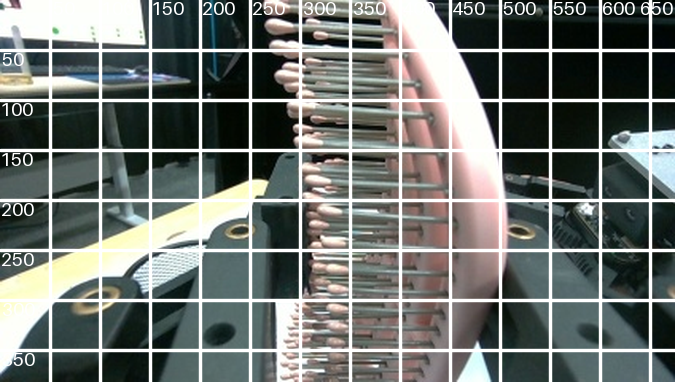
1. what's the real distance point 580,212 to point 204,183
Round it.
about 90 inches
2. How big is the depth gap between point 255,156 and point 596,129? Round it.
about 24 inches
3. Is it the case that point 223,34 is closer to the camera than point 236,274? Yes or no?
no
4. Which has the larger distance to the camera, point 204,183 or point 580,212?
point 204,183
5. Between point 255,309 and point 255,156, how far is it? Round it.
about 60 inches
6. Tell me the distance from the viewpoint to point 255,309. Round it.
about 2 inches
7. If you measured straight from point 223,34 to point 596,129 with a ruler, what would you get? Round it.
about 88 inches
